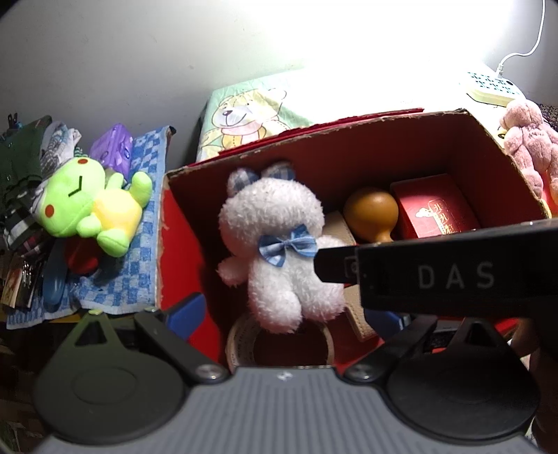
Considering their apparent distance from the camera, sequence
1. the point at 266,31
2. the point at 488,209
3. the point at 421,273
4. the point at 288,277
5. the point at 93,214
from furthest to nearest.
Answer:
1. the point at 266,31
2. the point at 93,214
3. the point at 488,209
4. the point at 288,277
5. the point at 421,273

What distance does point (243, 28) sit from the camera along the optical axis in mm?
412

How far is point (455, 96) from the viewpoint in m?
0.397

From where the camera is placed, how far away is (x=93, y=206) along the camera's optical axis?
294mm

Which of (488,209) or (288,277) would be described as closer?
(288,277)

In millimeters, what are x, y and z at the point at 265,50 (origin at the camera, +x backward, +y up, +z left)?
(-466, 398, 49)

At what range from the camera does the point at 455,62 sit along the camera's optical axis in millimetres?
476

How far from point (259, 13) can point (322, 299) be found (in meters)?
0.542

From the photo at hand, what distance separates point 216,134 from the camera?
1.394 ft

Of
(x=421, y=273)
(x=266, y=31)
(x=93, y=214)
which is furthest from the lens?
(x=266, y=31)

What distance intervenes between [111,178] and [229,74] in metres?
0.351

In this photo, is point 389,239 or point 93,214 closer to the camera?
point 389,239

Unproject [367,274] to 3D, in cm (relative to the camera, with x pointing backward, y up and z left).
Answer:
(-7.5, -1.3, -2.4)

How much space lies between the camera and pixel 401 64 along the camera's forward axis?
0.477 metres

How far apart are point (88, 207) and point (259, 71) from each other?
1.495 ft

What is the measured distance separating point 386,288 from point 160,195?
0.568 ft

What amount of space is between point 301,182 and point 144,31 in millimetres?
506

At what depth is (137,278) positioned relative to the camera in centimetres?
32.0

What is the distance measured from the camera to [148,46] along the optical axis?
39.3 centimetres

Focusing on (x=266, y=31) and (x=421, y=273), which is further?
(x=266, y=31)

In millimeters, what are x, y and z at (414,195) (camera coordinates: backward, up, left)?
(-247, 38, -133)

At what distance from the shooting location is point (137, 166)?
0.441 metres

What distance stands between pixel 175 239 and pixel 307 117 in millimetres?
310
